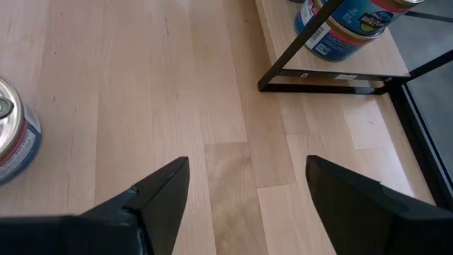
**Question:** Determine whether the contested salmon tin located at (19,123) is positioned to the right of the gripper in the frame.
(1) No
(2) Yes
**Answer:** (1) No

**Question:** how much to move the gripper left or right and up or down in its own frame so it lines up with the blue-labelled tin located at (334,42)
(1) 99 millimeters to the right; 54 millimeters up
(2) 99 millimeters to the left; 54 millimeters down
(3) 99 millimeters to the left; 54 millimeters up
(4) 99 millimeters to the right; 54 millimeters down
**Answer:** (1) 99 millimeters to the right; 54 millimeters up

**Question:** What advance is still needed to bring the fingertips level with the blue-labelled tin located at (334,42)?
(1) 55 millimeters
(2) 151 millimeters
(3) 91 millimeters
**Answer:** (2) 151 millimeters

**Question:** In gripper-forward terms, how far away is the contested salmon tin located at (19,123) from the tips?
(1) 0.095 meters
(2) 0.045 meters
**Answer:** (2) 0.045 meters

